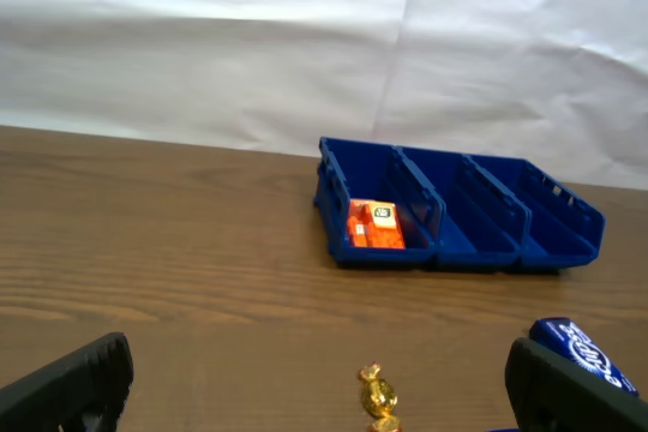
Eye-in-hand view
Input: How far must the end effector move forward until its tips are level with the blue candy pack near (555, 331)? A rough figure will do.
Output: 0.19 meters
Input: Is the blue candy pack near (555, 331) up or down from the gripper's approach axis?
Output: Down
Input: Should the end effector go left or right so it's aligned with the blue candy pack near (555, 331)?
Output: Right
